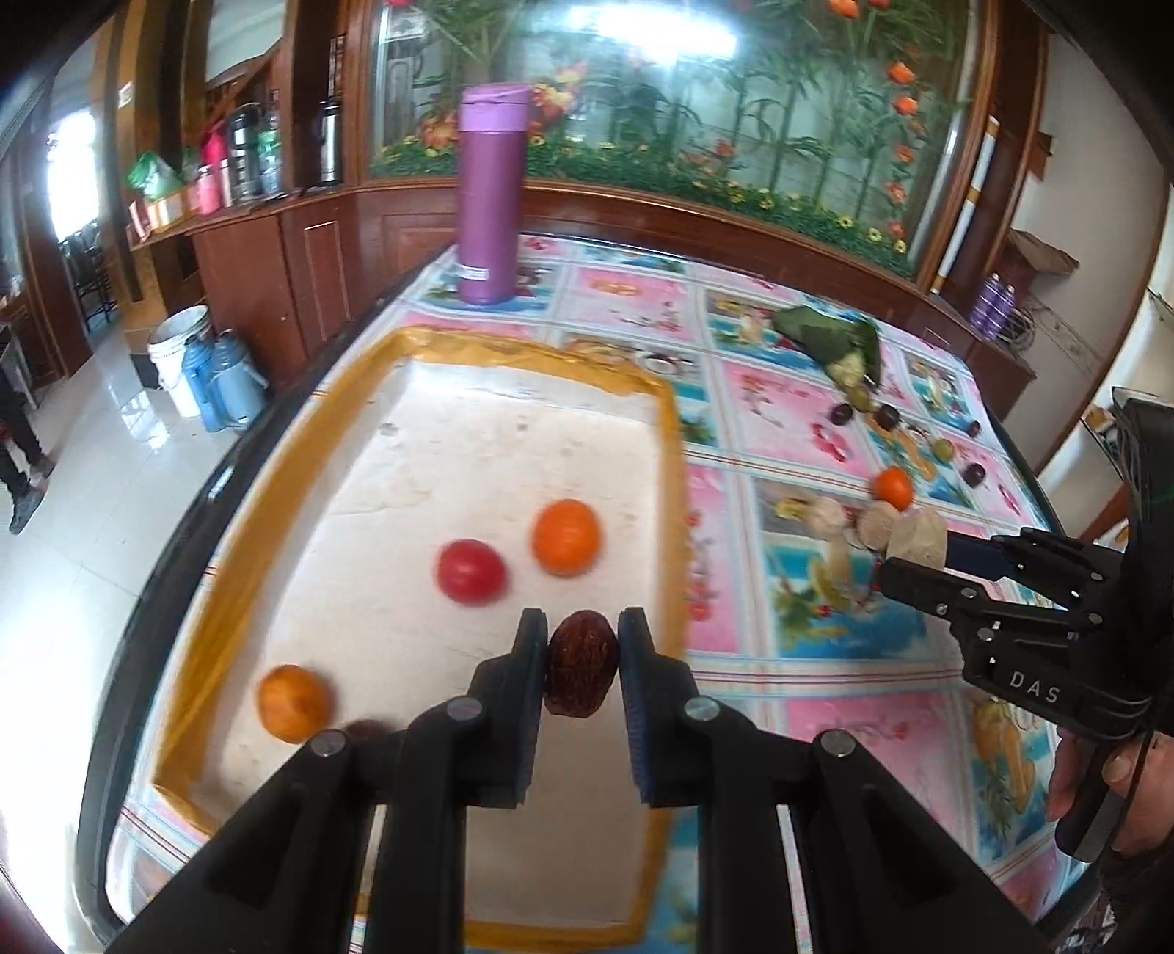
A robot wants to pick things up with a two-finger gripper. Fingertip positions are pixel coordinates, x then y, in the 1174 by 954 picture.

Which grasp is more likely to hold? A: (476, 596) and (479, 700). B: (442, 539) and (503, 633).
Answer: B

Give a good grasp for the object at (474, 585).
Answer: [[433, 548], [516, 620]]

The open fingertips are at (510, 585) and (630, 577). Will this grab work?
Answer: No

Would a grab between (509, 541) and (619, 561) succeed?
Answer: Yes

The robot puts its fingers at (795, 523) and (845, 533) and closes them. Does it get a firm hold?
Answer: Yes

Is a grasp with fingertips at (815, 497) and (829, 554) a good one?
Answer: Yes

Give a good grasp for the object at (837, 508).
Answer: [[816, 493], [825, 559]]

